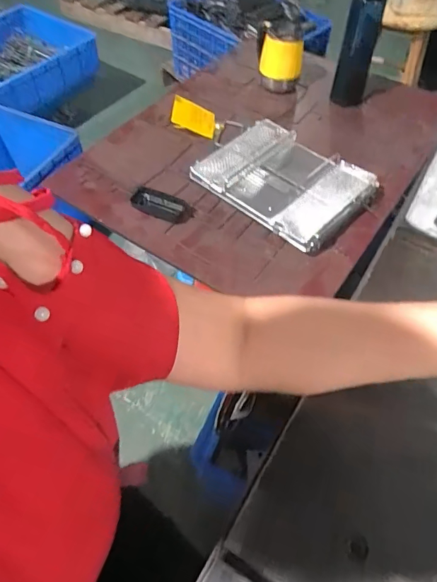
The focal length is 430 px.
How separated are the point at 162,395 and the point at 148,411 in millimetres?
65

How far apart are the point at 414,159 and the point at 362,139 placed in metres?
0.131

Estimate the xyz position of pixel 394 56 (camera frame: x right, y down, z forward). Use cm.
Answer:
(66.7, -88.6, 162.6)

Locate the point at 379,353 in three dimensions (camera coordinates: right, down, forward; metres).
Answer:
(0.125, 0.048, 0.333)

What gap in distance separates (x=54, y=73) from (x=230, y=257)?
1656mm

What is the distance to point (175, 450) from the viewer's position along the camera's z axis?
1193 mm

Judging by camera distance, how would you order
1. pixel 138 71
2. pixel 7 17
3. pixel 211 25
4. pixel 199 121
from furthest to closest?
pixel 138 71 > pixel 7 17 > pixel 211 25 > pixel 199 121

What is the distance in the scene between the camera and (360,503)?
0.329 metres

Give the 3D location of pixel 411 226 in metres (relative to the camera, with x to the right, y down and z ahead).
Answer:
(0.220, -0.073, 0.488)

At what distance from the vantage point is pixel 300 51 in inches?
40.41

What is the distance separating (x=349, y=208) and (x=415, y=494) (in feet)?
2.004

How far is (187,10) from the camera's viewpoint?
1810 millimetres

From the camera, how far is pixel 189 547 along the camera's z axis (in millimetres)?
591

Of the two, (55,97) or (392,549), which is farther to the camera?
(55,97)

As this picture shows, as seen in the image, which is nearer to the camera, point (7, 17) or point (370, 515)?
point (370, 515)

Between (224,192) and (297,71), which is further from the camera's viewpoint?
(297,71)

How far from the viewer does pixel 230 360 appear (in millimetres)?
365

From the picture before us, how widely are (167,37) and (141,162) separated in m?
1.745

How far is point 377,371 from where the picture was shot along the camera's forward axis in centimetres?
33.7

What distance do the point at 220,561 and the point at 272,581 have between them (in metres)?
0.037

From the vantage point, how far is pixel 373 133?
1.015m

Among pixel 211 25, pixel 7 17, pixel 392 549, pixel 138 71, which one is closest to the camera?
pixel 392 549

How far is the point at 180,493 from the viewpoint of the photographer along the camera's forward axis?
116.0cm
